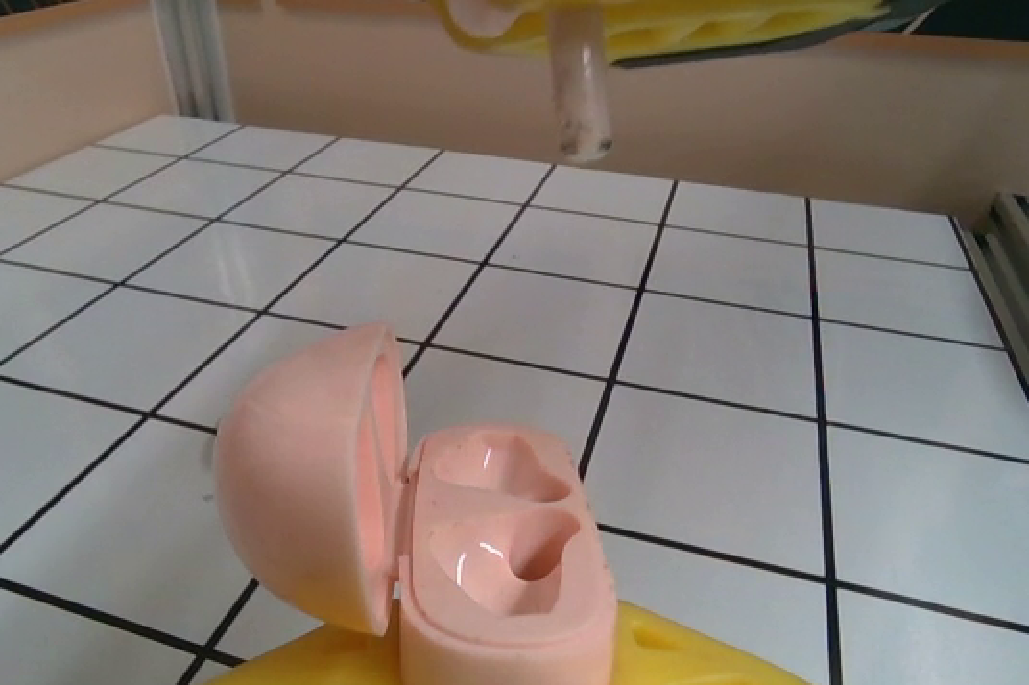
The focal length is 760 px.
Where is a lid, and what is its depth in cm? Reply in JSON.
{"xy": [311, 444], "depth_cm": 6.4}
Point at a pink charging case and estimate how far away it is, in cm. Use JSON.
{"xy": [482, 530], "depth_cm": 7.9}
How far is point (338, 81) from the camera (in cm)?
72.6
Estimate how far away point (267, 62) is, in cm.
74.1
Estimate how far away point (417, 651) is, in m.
0.07
